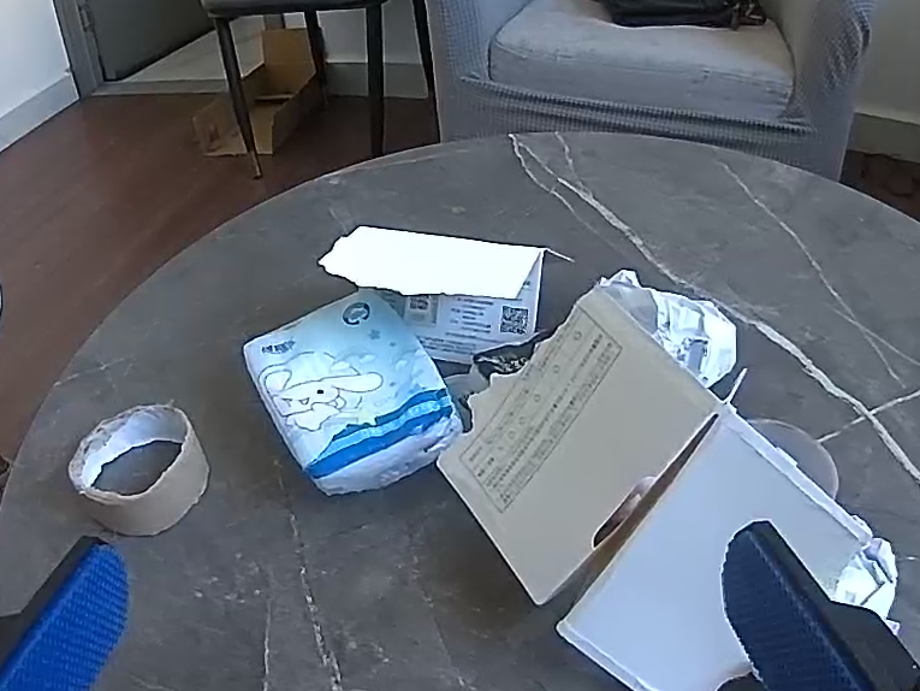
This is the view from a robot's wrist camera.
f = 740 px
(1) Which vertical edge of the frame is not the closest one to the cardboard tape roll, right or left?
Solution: right
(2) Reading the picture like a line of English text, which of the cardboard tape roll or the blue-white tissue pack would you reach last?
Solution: the blue-white tissue pack
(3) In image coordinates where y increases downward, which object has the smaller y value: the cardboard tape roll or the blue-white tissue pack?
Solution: the blue-white tissue pack
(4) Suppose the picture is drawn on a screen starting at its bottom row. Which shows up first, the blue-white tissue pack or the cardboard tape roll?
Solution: the cardboard tape roll
